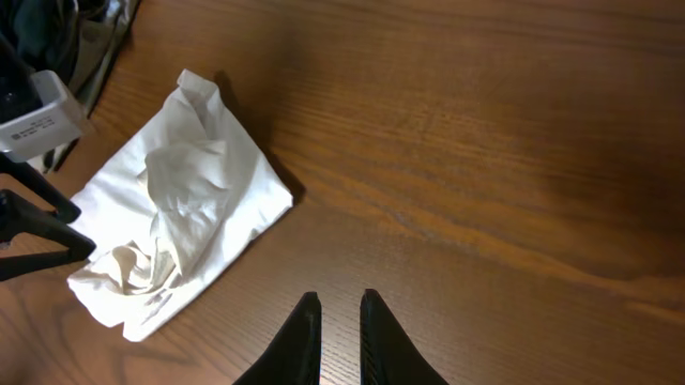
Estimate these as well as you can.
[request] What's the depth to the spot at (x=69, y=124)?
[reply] 198 millimetres
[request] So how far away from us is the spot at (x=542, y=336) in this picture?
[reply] 244 millimetres
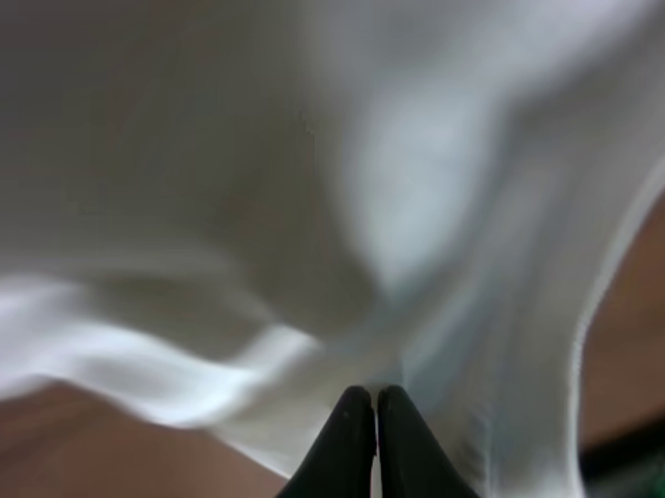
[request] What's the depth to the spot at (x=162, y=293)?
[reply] 119 millimetres
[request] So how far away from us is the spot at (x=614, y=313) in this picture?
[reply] 183 millimetres
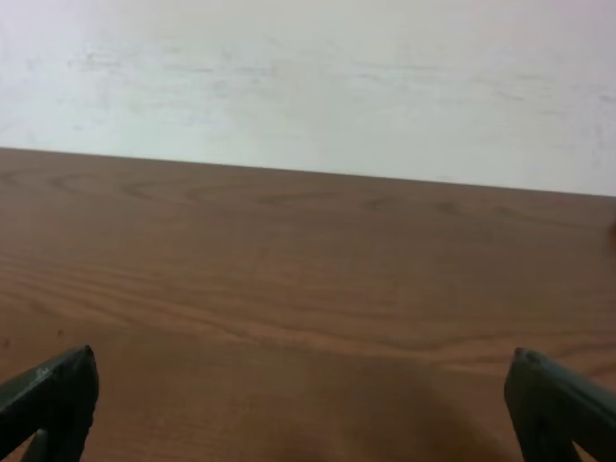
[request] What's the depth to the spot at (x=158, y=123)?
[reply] 621 millimetres
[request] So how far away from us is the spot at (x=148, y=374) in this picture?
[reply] 299 millimetres
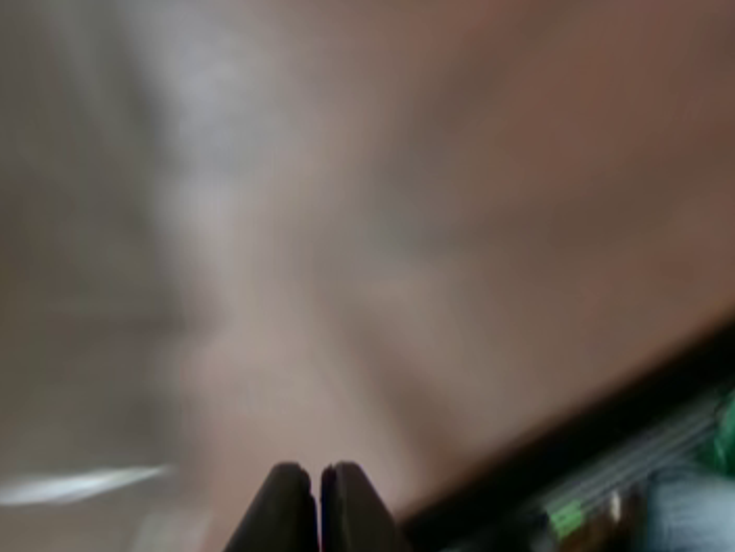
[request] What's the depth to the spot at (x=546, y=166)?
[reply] 150 millimetres
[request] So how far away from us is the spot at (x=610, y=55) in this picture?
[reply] 135 millimetres
